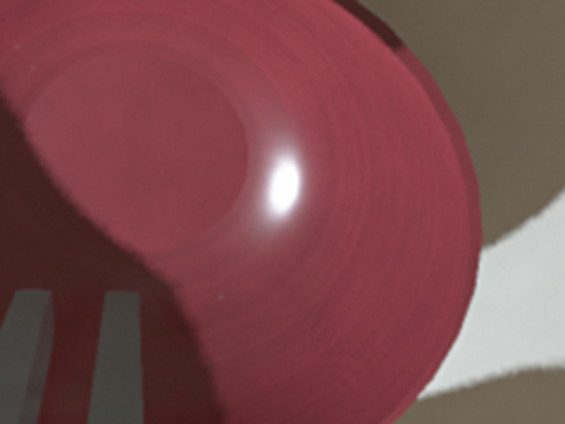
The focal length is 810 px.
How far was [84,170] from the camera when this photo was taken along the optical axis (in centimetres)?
25.5

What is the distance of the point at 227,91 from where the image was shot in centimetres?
24.5

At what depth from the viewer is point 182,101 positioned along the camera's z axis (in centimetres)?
24.5

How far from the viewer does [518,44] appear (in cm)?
25.1

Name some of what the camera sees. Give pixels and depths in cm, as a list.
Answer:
- bowl [120, 177]: 25.7 cm

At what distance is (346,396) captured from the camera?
0.817 feet

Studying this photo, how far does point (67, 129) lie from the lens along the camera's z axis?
246 millimetres

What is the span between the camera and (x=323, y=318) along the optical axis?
261mm

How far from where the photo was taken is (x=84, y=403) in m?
0.27
